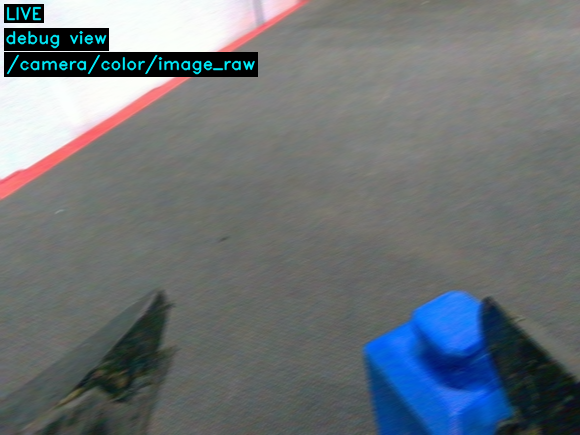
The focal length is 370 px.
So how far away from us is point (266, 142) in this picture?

Somewhere near 41.7 centimetres.

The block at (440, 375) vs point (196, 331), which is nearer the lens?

Going with the block at (440, 375).

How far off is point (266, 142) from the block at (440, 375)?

Just about 34.9 centimetres.

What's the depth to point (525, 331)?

Approximately 8.3 centimetres.

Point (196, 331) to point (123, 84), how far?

Estimated: 50.3 centimetres.

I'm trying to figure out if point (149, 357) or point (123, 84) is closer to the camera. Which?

Point (149, 357), by the look of it.

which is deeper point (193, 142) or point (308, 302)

It would be point (193, 142).

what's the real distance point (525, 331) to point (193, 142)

approx 42.0 centimetres

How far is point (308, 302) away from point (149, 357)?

Looks like 15.4 centimetres.

